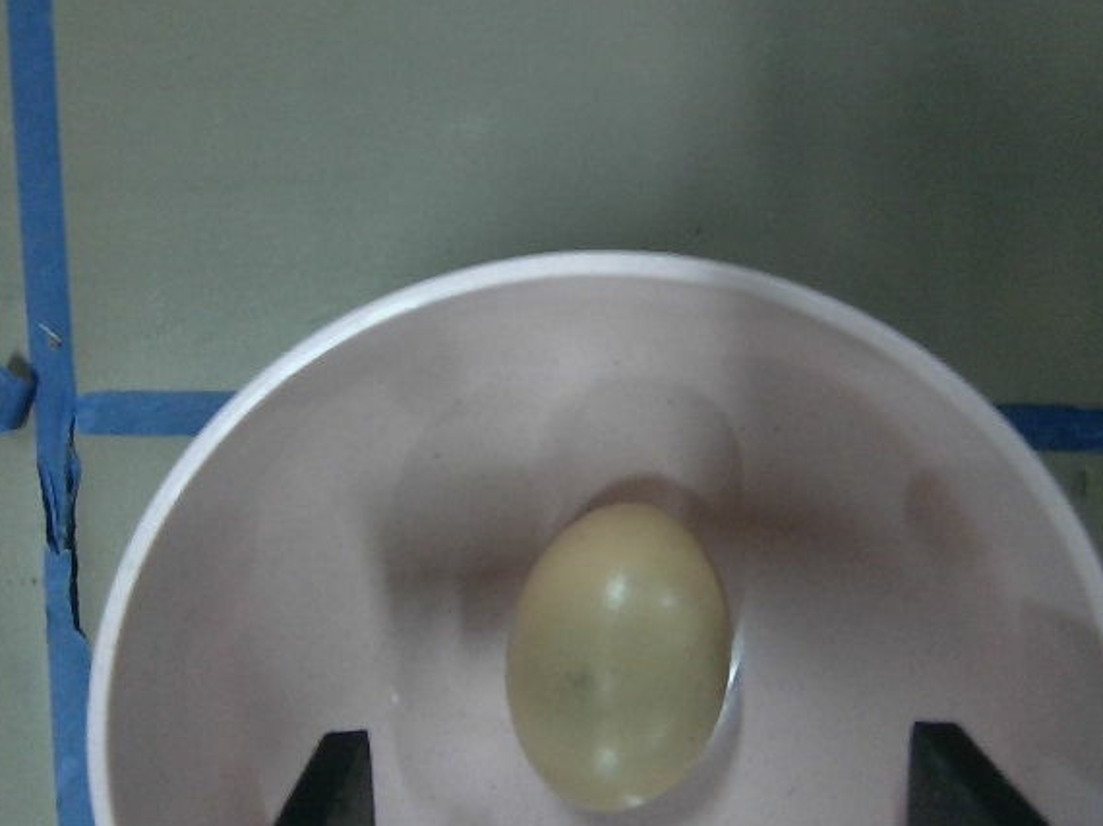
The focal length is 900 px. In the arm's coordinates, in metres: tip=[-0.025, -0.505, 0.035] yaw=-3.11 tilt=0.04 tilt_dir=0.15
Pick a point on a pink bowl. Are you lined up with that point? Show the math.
Pink bowl: pixel (320, 577)
Going straight down, the gripper lands at: (633, 750)
Offset right in the image ≈ -0.060 m
Offset up in the image ≈ 0.029 m
Image right, in the arm's axes = (cos(yaw), sin(yaw)) = (cos(-3.11), sin(-3.11)) = (-1.000, -0.032)
Image up, in the arm's axes = (-sin(yaw), cos(yaw)) = (0.032, -1.000)
Move = offset right × image right + offset up × image up = -0.060 × (-1.000, -0.032) + 0.029 × (0.032, -1.000) = (0.061, -0.027) m
Target = tip + move = (-0.025, -0.505) + (0.061, -0.027) = (0.036, -0.532) m
Distance to move = √(0.061² + (-0.027)²) = 0.067 m
Lined up (within 0.02 m)? 0.067 ≥ 0.02, so no
